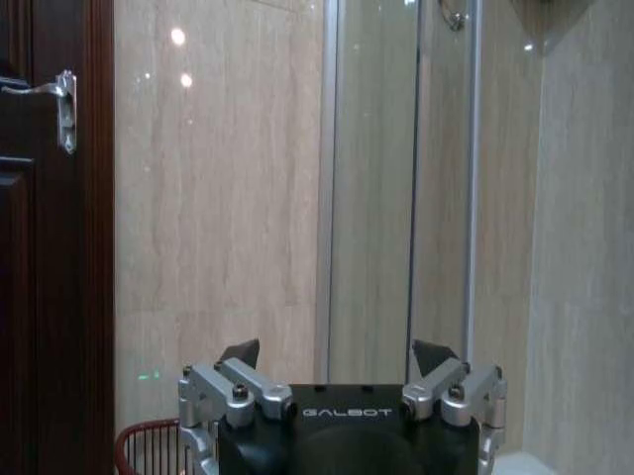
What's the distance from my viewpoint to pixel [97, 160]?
The depth is 701 mm.

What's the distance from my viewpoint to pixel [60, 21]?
The depth is 762 mm.

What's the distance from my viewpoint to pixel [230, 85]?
The depth is 808 mm.

